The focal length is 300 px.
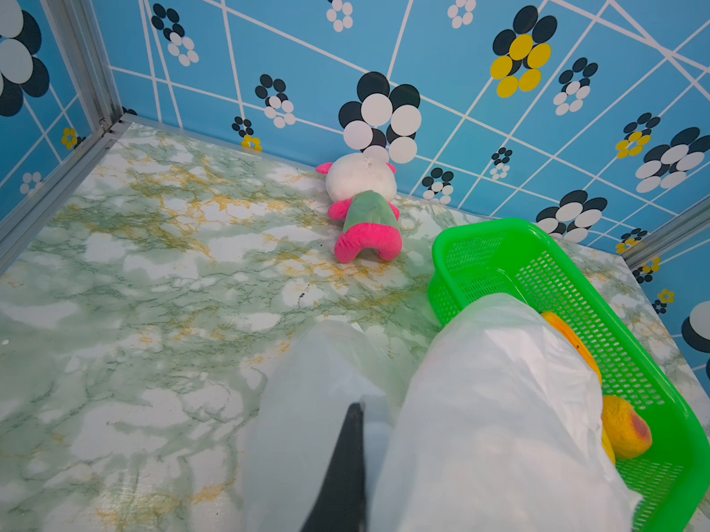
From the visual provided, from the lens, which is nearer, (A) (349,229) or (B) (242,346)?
(B) (242,346)

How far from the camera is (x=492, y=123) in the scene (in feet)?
1.697

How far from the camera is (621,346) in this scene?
431 mm

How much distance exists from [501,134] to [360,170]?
0.280 meters

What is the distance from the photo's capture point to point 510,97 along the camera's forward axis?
0.484 metres

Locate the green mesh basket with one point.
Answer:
(471, 233)

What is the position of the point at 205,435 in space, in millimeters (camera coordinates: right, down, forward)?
(-148, 157, 312)

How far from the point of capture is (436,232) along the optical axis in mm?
579

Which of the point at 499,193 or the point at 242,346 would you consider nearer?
the point at 242,346

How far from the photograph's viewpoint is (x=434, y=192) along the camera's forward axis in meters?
0.637

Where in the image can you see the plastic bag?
[494, 391]

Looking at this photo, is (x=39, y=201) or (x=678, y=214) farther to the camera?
(x=678, y=214)

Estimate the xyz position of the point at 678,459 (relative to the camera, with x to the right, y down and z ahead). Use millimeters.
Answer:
(391, 220, 365)

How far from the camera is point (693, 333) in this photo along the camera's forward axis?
2.072ft

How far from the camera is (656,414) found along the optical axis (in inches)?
15.76

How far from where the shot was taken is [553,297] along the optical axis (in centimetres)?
50.2

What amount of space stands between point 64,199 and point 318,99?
1.256 feet

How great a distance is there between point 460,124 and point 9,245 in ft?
2.180

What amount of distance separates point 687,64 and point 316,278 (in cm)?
65.0
